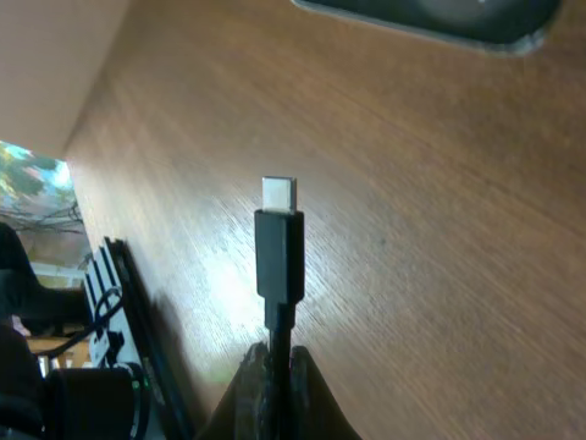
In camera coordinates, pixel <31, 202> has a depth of 211.9 cm.
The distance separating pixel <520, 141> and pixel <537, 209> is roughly 3.5 cm.
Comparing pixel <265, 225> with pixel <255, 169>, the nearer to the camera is pixel <265, 225>.
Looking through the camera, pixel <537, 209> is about 17.7 cm away.
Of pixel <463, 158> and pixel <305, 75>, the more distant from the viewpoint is pixel <305, 75>.
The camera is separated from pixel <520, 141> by 18.9 cm.
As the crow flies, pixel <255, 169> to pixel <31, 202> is 228.3 cm.
